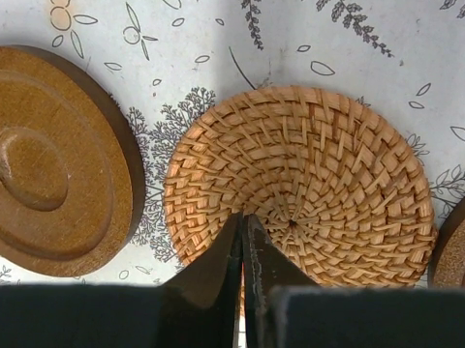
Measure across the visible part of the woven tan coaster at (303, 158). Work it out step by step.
Real size ≈ 9.9 cm
Edge pixels: (169, 164), (430, 203)
Size in the image = √((430 − 169)² + (203 − 164)²) = 264 px
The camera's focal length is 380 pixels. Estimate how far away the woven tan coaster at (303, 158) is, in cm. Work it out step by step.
Depth = focal length × real size / size in the image = 380 × 9.9 / 264 = 14.2 cm
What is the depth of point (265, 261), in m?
0.093
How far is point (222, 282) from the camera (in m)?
0.079
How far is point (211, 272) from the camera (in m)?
0.086
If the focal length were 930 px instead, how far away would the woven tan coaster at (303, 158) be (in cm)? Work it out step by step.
Depth = focal length × real size / size in the image = 930 × 9.9 / 264 = 34.9 cm
